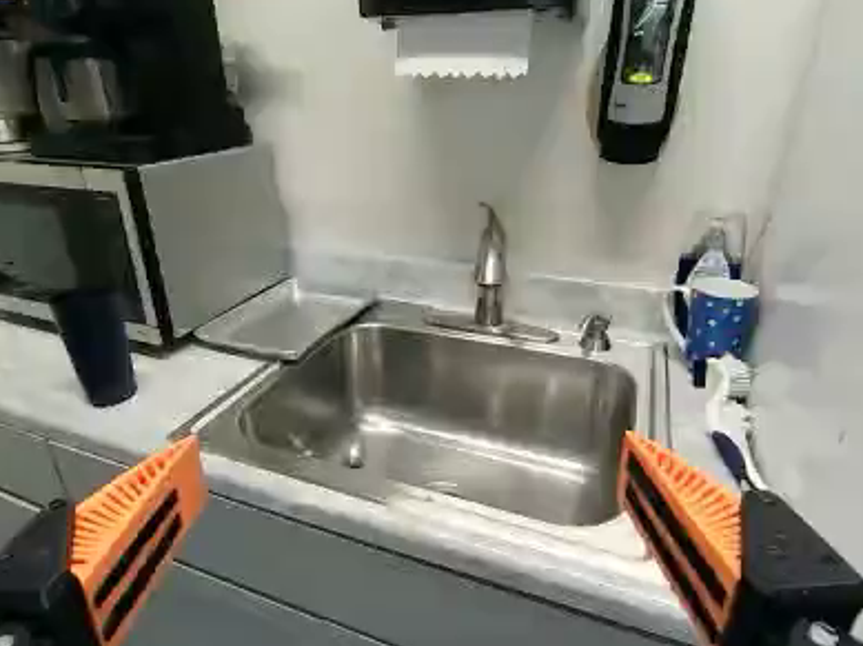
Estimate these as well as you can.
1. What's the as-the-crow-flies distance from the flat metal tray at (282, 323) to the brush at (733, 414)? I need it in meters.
About 0.727 metres.
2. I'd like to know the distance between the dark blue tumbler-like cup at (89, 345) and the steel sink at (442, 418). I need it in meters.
About 0.578 metres.
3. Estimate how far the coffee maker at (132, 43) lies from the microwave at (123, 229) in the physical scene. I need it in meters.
About 0.291 metres.
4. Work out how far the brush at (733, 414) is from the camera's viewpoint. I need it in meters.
About 0.687 metres.
